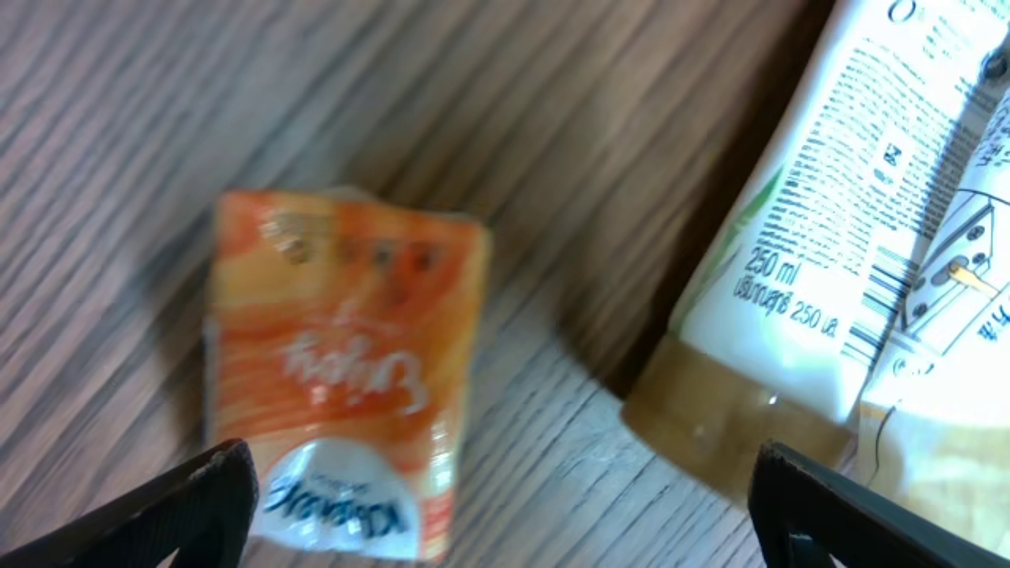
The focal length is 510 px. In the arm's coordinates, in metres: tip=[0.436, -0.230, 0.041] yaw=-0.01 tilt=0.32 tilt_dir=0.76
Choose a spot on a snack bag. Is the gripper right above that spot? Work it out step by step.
Snack bag: at (349, 276)
Spot straight below the gripper: (463, 378)
Error right in the image ≈ -0.026 m
Error up in the image ≈ 0.034 m
Image right, in the arm's axes = (cos(yaw), sin(yaw)) = (cos(-0.01), sin(-0.01)) = (1.000, -0.010)
Image up, in the arm's axes = (-sin(yaw), cos(yaw)) = (0.010, 1.000)
Move = error right × image right + error up × image up = -0.026 × (1.000, -0.010) + 0.034 × (0.010, 1.000) = (-0.026, 0.034) m
New position = tip + move = (0.436, -0.230) + (-0.026, 0.034) = (0.410, -0.196) m
Distance to move = √((-0.026)² + 0.034²) = 0.043 m
Lined up (within 0.02 m)? 0.043 ≥ 0.02, so no
